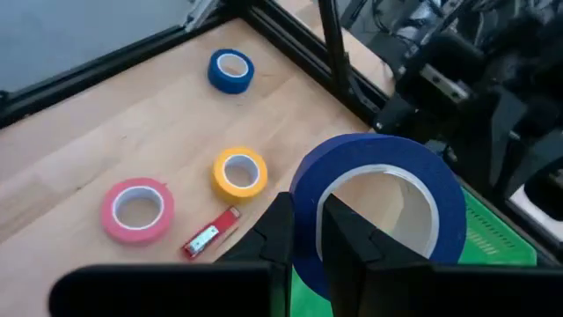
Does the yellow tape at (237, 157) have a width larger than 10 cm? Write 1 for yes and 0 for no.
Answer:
0
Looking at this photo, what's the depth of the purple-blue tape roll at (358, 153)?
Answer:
Its depth is about 0.102 m.
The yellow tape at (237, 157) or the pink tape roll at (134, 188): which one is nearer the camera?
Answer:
Should be the pink tape roll.
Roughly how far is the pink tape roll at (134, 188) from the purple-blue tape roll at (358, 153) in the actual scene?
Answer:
They're about 0.234 m apart.
